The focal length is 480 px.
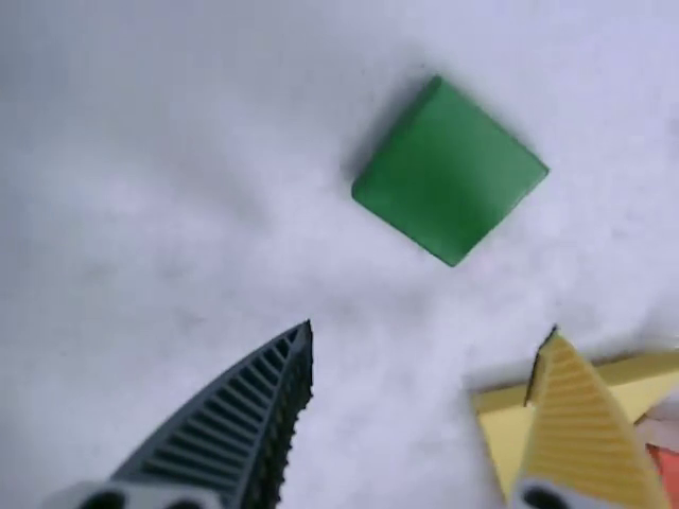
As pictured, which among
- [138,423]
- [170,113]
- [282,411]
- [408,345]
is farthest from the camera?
[138,423]

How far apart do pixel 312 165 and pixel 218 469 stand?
77 mm

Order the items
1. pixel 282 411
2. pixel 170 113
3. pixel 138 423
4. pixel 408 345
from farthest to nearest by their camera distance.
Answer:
1. pixel 138 423
2. pixel 408 345
3. pixel 170 113
4. pixel 282 411

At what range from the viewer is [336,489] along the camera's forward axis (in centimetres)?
20.1

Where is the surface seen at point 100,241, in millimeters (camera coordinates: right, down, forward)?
(-71, -4, 144)

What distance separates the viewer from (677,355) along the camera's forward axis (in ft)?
0.494

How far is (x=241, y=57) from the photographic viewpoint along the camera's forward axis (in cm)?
11.4

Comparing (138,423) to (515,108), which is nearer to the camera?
(515,108)

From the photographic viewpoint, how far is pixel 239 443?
88mm

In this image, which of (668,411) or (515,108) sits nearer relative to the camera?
(515,108)

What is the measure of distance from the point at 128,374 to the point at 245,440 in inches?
4.02

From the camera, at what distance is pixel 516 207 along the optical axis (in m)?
0.131

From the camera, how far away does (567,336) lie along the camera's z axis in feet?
0.506

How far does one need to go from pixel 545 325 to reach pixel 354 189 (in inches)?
3.07

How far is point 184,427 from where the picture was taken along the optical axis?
9.0cm

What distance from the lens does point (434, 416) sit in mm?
176

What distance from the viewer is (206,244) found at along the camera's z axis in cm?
14.2

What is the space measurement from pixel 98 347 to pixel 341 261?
0.301ft

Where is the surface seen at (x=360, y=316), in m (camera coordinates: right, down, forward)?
(0.007, 0.020, 0.154)

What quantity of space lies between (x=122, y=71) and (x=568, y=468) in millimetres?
128

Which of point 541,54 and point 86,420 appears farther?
point 86,420

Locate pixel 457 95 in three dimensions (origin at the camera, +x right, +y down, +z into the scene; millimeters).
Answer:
(27, -36, 108)

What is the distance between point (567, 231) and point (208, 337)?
0.116 m
